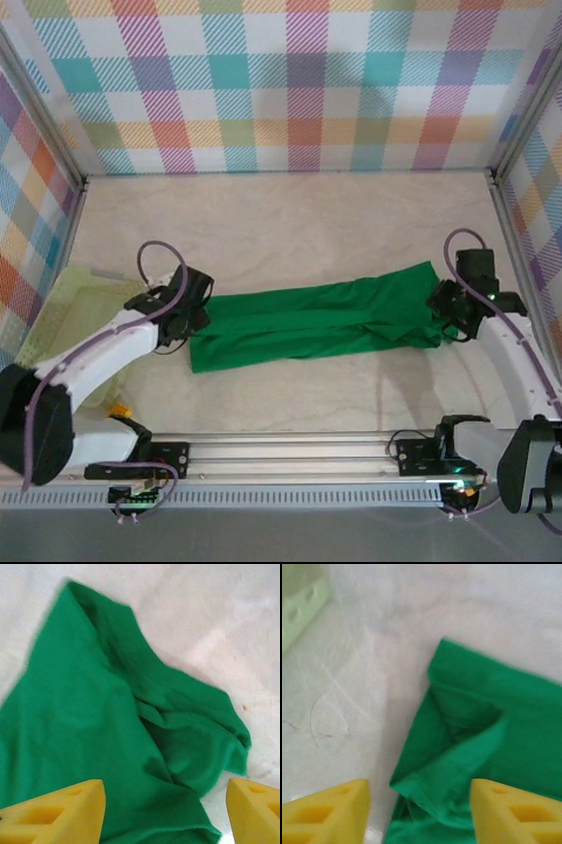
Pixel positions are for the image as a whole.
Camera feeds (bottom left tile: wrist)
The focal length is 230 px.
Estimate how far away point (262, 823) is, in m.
0.06
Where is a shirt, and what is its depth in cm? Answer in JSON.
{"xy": [94, 739], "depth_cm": 18.6}
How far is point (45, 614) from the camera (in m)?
0.22
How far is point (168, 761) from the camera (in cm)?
17.7
